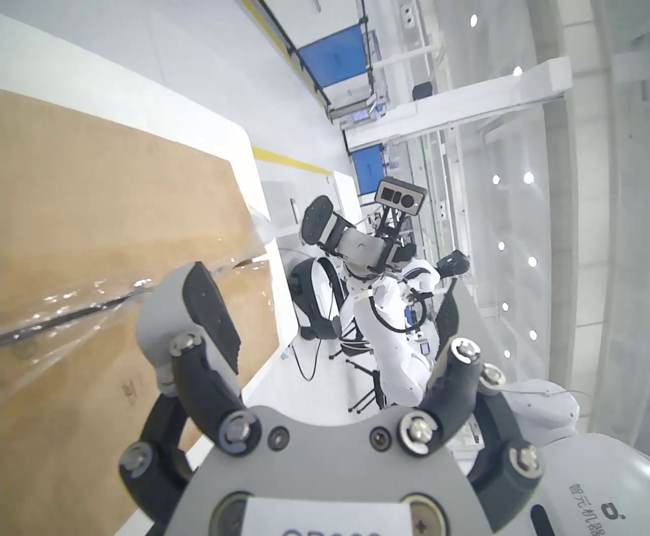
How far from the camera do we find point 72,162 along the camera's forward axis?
0.426ft

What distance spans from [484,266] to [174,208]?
7833 mm

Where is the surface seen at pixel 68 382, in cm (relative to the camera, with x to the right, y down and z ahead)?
(-13.5, 5.9, 11.4)

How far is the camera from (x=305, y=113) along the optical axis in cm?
350.6

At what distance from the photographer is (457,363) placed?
0.233 feet

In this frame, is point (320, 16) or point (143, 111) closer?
point (143, 111)

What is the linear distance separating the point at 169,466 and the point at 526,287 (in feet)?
24.98

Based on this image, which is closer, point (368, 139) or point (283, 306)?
point (283, 306)

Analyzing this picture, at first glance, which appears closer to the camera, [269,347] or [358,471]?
[358,471]

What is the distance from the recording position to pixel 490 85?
4.83 meters

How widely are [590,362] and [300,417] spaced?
598.0cm

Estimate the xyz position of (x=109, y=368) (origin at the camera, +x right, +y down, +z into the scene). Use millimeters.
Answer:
(-129, 59, 133)

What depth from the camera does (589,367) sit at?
14.468 feet

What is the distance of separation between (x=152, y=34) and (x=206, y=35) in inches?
23.35

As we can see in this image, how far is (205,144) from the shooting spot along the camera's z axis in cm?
47.7

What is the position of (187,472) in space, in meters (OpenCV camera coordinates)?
(-0.043, 0.060, 0.067)

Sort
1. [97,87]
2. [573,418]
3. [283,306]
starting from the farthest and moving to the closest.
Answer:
[283,306] > [573,418] > [97,87]

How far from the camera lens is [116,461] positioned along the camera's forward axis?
127mm

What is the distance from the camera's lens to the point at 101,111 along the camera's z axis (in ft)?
0.95

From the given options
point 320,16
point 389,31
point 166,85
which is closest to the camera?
point 166,85

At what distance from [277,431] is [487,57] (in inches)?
298.82

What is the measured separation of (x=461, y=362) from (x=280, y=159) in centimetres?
263.0

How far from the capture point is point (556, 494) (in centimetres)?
25.8
